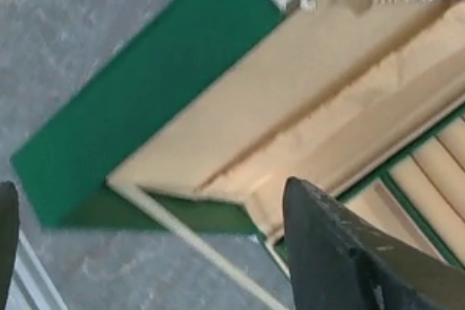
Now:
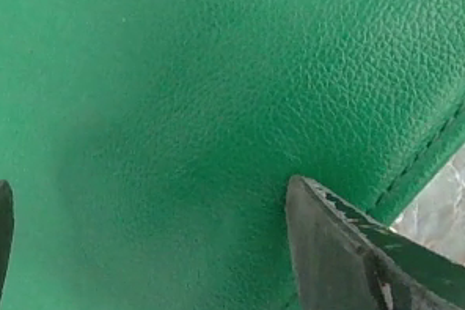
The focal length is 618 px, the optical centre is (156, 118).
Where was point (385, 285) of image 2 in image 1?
on the gripper
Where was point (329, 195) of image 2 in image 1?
on the gripper
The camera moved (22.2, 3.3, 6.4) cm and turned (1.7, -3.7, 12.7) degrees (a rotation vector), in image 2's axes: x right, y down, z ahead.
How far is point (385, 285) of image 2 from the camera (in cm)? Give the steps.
Same point in image 1: it moves with the camera, so can't triangulate
Estimated depth ≈ 8.9 cm
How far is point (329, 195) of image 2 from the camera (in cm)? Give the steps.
Same point in image 1: it moves with the camera, so can't triangulate
Estimated depth ≈ 13.4 cm
